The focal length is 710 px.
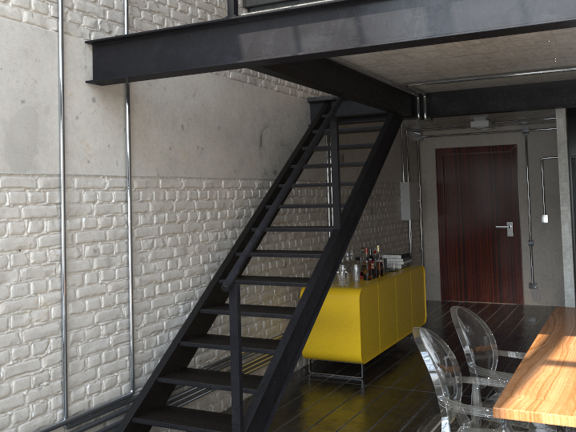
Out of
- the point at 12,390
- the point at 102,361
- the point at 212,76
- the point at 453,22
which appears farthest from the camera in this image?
the point at 212,76

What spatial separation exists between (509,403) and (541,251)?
7.52 meters

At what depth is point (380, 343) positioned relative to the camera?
665cm

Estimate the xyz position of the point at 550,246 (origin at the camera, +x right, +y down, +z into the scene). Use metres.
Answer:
(3.56, 0.40, 9.95)

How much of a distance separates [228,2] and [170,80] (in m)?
1.28

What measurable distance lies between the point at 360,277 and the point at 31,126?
3.99 meters

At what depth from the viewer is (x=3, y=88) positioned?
11.2 feet

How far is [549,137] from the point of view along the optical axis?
9893mm

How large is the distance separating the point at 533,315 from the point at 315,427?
5.19 metres

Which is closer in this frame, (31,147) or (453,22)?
(453,22)

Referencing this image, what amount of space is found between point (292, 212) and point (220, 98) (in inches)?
60.8

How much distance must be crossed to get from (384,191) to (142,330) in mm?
5137

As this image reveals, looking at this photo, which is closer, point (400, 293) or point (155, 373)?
point (155, 373)

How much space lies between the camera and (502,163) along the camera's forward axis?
10207 millimetres

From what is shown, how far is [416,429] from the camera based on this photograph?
4.92 m

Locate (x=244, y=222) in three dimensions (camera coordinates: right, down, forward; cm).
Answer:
(-35, 5, 568)

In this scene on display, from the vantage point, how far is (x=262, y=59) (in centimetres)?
347

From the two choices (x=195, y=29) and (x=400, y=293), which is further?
(x=400, y=293)

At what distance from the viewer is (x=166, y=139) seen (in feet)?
15.4

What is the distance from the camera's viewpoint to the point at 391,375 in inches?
250

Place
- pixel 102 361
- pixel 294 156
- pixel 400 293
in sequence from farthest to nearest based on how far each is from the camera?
pixel 400 293 → pixel 294 156 → pixel 102 361

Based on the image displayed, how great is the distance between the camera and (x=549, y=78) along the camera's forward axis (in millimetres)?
5818

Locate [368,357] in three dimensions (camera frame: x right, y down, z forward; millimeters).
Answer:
(698, 1221, 6358)
